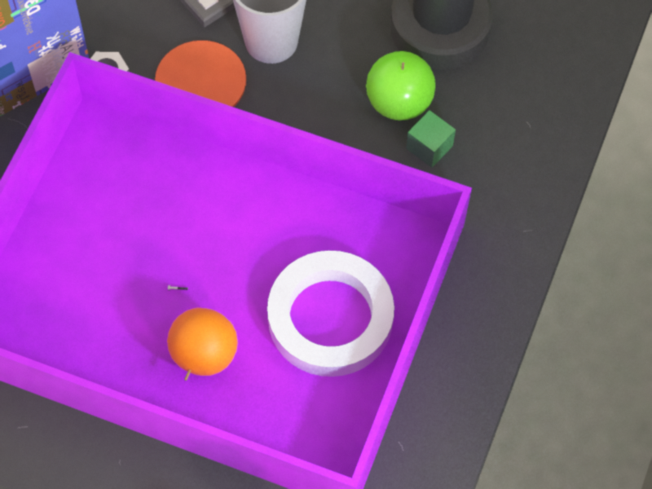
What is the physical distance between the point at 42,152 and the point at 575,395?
982 millimetres

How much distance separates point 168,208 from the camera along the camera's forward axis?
4.828ft

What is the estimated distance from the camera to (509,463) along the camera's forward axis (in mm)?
2125

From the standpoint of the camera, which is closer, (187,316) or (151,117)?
(187,316)

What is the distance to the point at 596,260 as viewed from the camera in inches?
88.94

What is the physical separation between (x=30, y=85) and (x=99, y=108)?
69 mm

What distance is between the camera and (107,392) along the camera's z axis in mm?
1315

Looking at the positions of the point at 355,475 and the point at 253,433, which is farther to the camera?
the point at 253,433

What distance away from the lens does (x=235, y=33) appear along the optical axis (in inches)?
61.45

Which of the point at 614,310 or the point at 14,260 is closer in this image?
the point at 14,260

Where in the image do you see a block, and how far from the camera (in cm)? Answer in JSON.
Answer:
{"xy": [430, 138], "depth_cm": 147.4}

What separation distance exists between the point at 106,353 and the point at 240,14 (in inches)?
13.62

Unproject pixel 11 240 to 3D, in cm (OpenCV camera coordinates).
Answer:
(-29.5, -0.3, 145.5)

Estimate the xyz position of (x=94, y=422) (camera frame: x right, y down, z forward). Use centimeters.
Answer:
(-20.7, 15.9, 138.2)

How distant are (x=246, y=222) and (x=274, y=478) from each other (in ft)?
0.840

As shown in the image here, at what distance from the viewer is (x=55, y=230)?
57.49 inches

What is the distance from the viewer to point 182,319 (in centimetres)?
136.3

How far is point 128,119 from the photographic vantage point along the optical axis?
151.3 centimetres
